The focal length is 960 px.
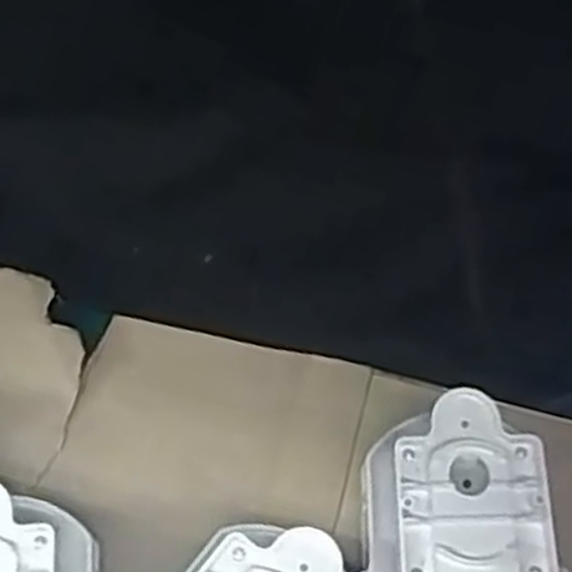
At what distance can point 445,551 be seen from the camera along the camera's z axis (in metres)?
0.276

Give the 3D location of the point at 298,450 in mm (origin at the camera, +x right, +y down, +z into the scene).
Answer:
(5, 57, 337)

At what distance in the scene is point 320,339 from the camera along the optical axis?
1.145ft

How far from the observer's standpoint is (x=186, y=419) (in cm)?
34.2

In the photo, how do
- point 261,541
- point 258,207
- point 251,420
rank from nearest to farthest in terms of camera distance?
point 261,541 → point 258,207 → point 251,420

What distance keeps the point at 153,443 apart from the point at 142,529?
0.094 ft

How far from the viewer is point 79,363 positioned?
0.340 m

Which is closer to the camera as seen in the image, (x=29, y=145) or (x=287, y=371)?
(x=29, y=145)

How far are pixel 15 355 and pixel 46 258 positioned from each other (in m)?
0.037

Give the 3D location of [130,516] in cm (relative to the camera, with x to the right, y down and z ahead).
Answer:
(-5.1, 7.6, 32.8)

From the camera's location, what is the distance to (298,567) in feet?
0.895

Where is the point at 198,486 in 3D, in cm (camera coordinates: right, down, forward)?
(-2.9, 6.8, 33.3)

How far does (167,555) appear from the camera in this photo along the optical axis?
12.72 inches

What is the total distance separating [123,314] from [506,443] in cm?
14.5

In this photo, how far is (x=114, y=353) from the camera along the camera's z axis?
0.348 metres

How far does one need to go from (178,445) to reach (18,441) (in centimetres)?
5.4

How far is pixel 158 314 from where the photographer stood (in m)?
0.351

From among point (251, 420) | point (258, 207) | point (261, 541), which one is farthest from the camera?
point (251, 420)

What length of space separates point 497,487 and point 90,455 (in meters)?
0.138

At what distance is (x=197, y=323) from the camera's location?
0.353m

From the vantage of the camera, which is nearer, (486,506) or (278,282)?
(486,506)

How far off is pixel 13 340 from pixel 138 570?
0.298 ft

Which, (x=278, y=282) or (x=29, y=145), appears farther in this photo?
(x=278, y=282)
